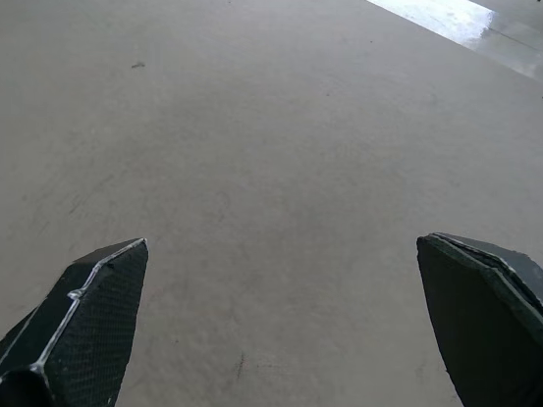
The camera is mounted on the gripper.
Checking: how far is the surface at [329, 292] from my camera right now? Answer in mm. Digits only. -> 170
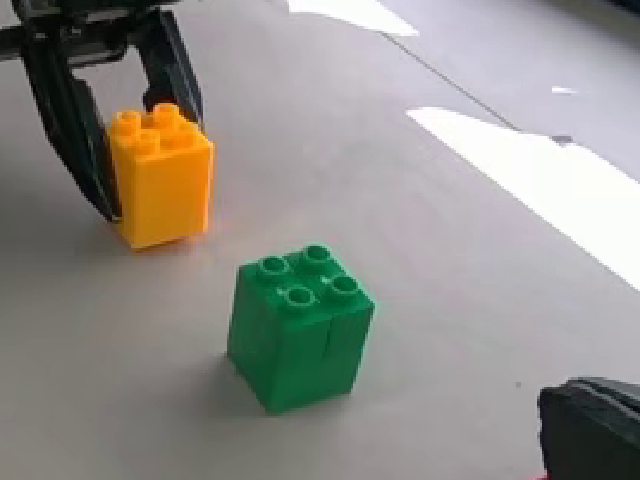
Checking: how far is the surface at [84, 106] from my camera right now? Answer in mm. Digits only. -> 343
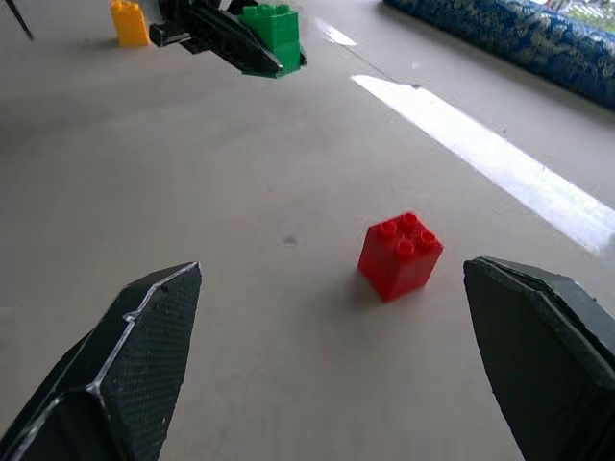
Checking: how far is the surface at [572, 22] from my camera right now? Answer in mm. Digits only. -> 467
